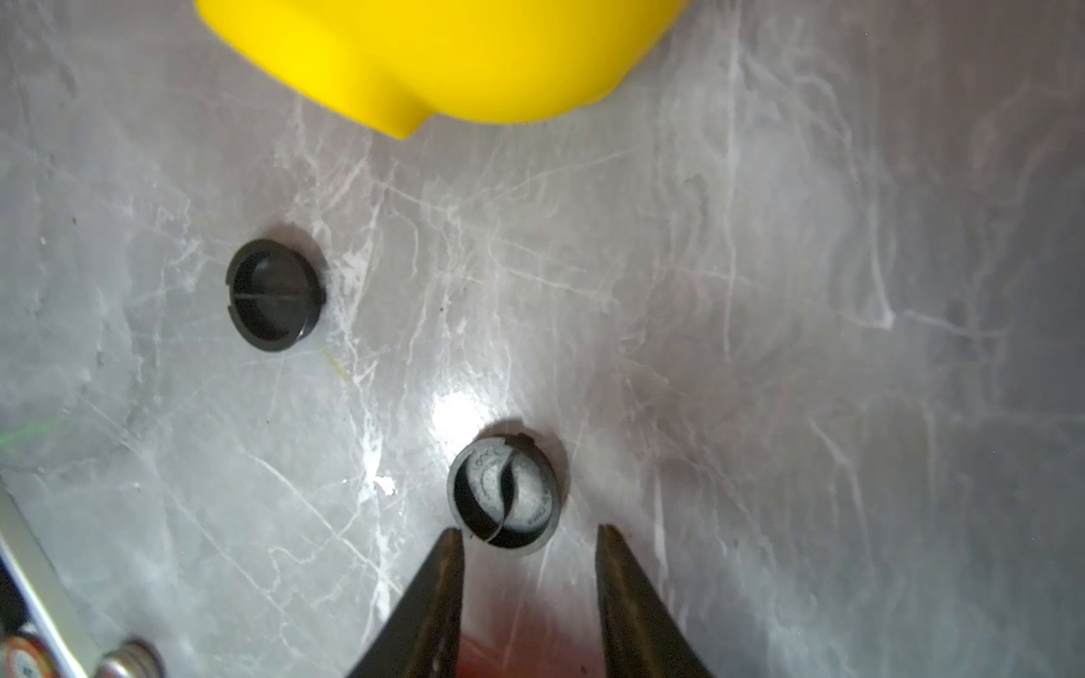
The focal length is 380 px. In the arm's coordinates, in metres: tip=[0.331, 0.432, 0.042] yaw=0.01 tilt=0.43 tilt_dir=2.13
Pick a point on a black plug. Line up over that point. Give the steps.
Black plug: pixel (503, 502)
Where the gripper would land: (550, 499)
Gap right in the image ≈ -0.015 m
Gap up in the image ≈ -0.003 m
Image right, in the arm's axes = (cos(yaw), sin(yaw)) = (cos(0.01), sin(0.01)) = (1.000, 0.010)
Image up, in the arm's axes = (-sin(yaw), cos(yaw)) = (-0.010, 1.000)
Move = gap right * image right + gap up * image up = -0.015 * (1.000, 0.010) + (-0.003) * (-0.010, 1.000) = (-0.015, -0.003) m
New position = tip + move = (0.331, 0.432) + (-0.015, -0.003) = (0.316, 0.429) m
Distance to move = sqrt((-0.015)^2 + (-0.003)^2) = 0.015 m
Lined up before moving (within 0.02 m)? 0.015 < 0.02, so yes
